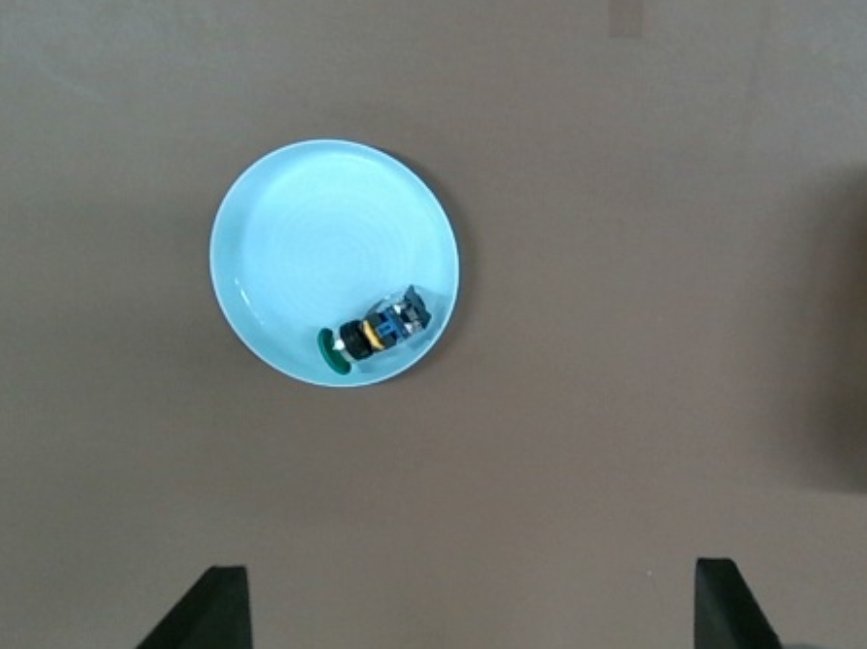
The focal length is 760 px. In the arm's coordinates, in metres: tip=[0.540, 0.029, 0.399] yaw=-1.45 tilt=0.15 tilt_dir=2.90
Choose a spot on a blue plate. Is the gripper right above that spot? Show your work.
Blue plate: pixel (327, 226)
Going straight down, the gripper lands at: (540, 250)
Gap right in the picture ≈ -0.158 m
Gap up in the picture ≈ 0.021 m
Picture right, in the arm's axes = (cos(yaw), sin(yaw)) = (cos(-1.45), sin(-1.45)) = (0.121, -0.993)
Picture up, in the arm's axes = (-sin(yaw), cos(yaw)) = (0.993, 0.121)
Move = gap right · picture right + gap up · picture up = -0.158 · (0.121, -0.993) + 0.021 · (0.993, 0.121) = (0.002, 0.159) m
New position = tip + move = (0.540, 0.029) + (0.002, 0.159) = (0.542, 0.188) m
Distance to move = √(0.002² + 0.159²) = 0.159 m
Lined up (within 0.02 m)? 0.159 ≥ 0.02, so no
